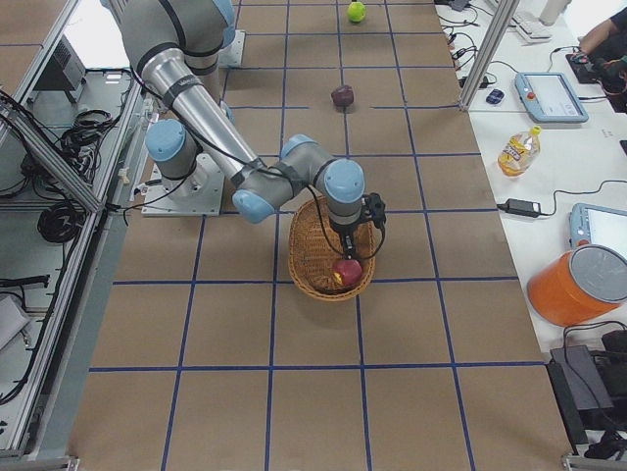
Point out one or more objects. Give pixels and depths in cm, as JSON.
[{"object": "orange drink bottle", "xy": [521, 149], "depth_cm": 125.1}, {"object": "dark blue checkered pouch", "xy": [495, 96], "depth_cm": 152.6}, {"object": "orange round container", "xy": [582, 285], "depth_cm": 91.6}, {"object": "aluminium frame post", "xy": [481, 72], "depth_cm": 125.5}, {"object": "black power adapter", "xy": [529, 208], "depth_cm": 125.5}]
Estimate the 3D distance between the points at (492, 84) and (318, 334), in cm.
134.4
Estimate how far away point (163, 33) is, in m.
0.663
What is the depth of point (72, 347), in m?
1.766
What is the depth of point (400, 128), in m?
1.360
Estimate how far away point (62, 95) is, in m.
2.408
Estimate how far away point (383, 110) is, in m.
1.409
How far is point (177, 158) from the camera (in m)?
1.045
